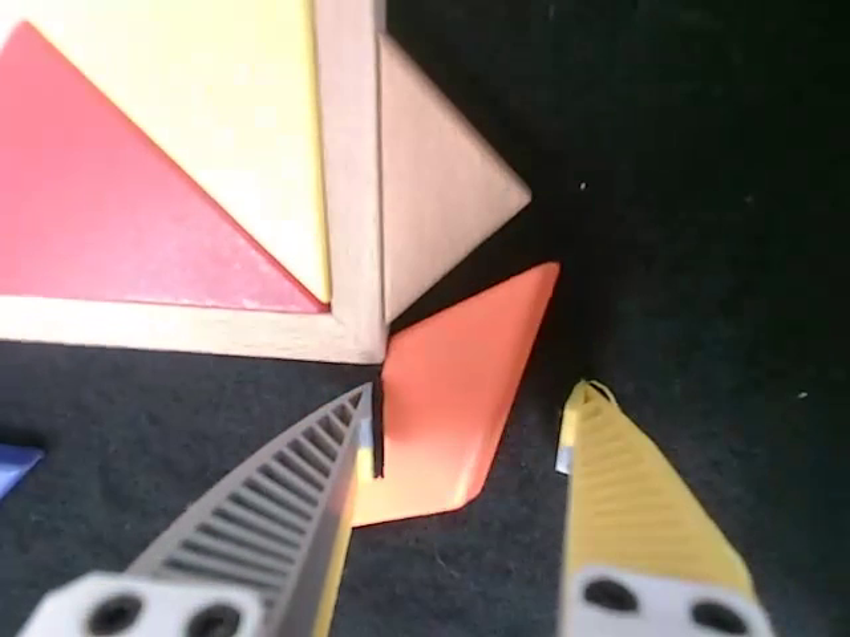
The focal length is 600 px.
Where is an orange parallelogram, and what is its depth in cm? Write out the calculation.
Pixel: (458, 385)
Edge pixels: (383, 369), (509, 414)
Size in pixels = √((509 - 383)² + (414 - 369)²) = 134 px
True size ≈ 2.7 cm
Depth = focal length × true size / size in pixels = 600 × 2.7 / 134 = 12.1 cm
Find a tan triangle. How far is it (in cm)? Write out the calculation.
Pixel: (432, 179)
Edge pixels: (383, 178), (514, 174)
Size in pixels = √((514 - 383)² + (178 - 174)²) = 131 px
True size ≈ 2.3 cm
Depth = focal length × true size / size in pixels = 600 × 2.3 / 131 = 10.5 cm
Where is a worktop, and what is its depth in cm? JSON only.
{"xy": [691, 199], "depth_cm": 10.2}
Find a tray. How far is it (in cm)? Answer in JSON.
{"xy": [348, 199], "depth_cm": 10.7}
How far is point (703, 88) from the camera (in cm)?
9.6
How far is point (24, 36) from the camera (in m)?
0.106
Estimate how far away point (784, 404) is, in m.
0.114
